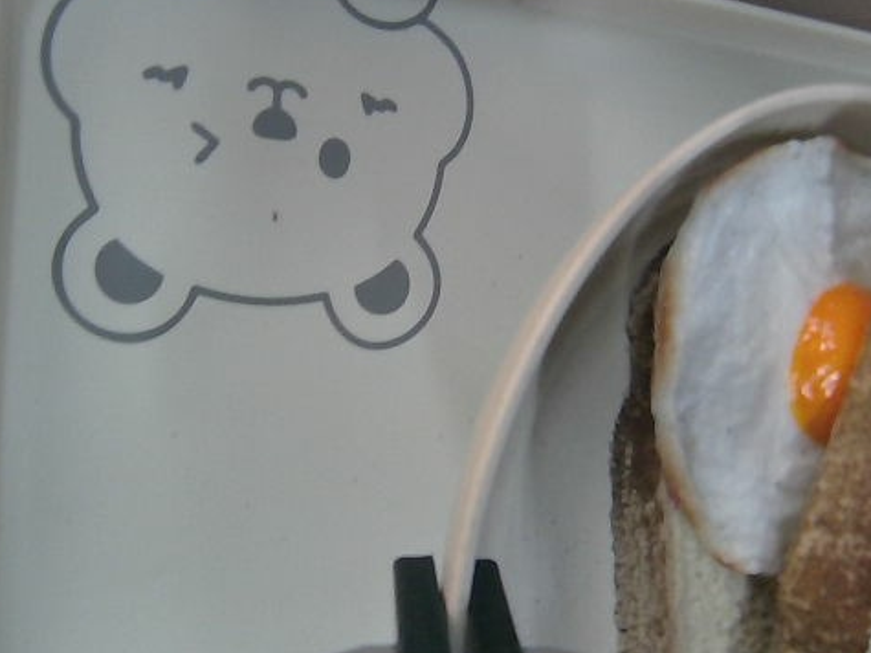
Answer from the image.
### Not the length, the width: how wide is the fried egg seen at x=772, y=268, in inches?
About 1.6 inches across.

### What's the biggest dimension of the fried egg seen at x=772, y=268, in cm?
My estimate is 8.0 centimeters.

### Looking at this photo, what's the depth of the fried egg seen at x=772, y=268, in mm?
It's about 169 millimeters away.

